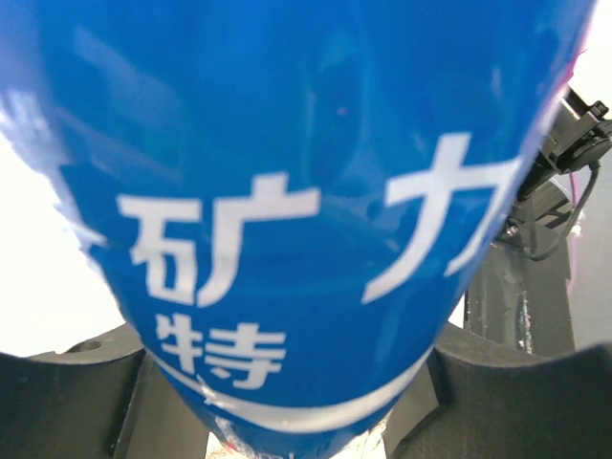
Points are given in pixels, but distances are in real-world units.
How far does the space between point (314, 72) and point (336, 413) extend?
0.056 metres

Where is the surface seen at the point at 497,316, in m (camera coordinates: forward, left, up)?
(0.377, -0.202, -0.084)

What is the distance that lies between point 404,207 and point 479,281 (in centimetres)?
39.4

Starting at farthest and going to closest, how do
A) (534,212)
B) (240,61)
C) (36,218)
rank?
1. (534,212)
2. (36,218)
3. (240,61)

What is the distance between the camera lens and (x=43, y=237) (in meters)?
0.305

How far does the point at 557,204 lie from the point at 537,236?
4.6cm

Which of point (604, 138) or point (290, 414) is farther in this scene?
point (604, 138)

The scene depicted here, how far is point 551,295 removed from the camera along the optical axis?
0.403 metres

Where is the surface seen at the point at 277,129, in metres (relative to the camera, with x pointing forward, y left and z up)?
(0.040, 0.002, 0.011)

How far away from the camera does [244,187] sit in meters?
0.043

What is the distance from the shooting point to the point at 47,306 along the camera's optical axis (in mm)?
280

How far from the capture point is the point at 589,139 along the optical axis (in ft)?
1.180

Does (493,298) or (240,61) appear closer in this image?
(240,61)

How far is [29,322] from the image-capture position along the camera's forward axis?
272 millimetres

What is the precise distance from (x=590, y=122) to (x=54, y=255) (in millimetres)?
481

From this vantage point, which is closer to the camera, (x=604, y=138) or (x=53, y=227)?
(x=53, y=227)

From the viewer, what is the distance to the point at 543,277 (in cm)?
41.5

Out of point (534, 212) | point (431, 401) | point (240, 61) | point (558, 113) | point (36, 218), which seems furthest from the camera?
point (534, 212)

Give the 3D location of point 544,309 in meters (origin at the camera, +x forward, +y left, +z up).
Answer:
(0.392, -0.260, -0.081)

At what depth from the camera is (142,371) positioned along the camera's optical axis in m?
0.065

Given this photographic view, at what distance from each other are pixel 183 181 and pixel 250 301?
0.060ft

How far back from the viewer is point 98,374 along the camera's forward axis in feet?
0.170

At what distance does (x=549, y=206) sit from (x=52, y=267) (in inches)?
20.66
